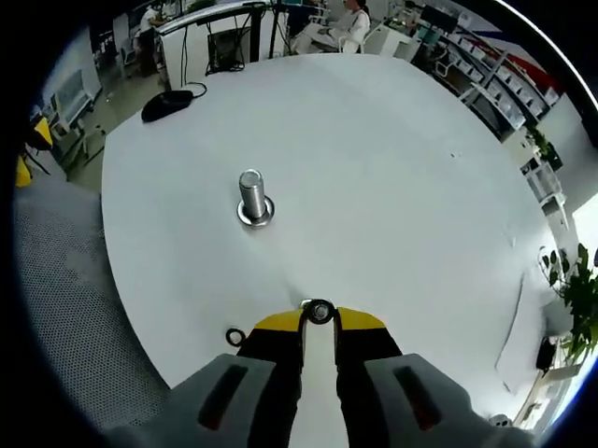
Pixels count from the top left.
**Question:** Distance of pixel [383, 134] from the lens in metres? Return JSON.
**Answer:** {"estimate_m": 0.298}

**Question:** Can you tell how far pixel [213, 96] is from the camera in metres? Return JSON.
**Answer:** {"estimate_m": 0.286}

**Question:** Could you estimate how far pixel [387, 110] is from the camera in metres? Return JSON.
**Answer:** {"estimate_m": 0.341}

